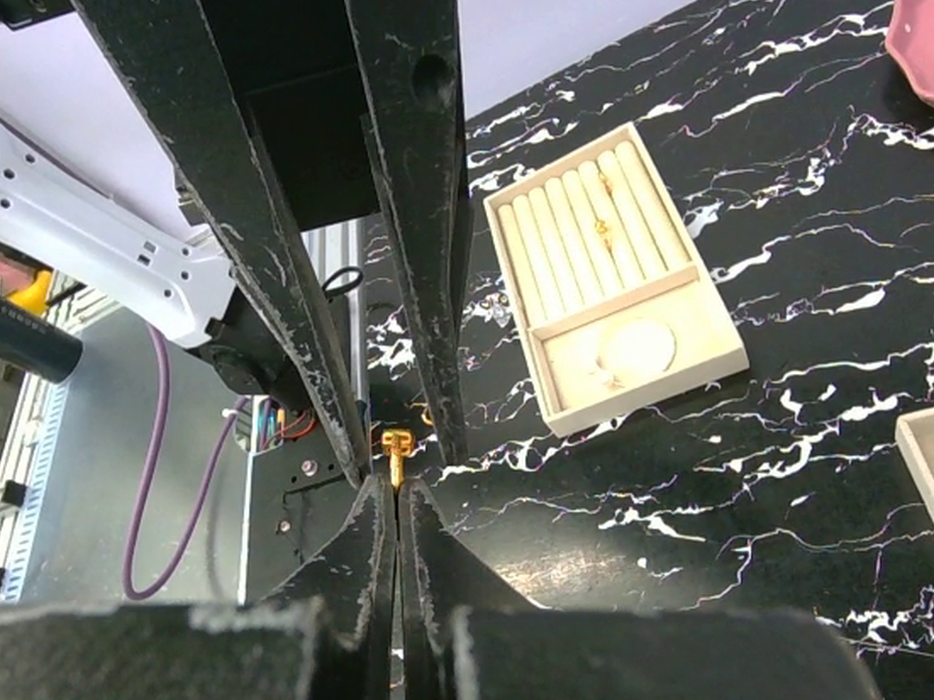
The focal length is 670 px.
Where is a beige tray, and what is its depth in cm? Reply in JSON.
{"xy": [626, 334], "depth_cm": 47.6}
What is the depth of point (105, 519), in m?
0.711
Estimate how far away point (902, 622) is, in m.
0.331
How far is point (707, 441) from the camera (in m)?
0.419
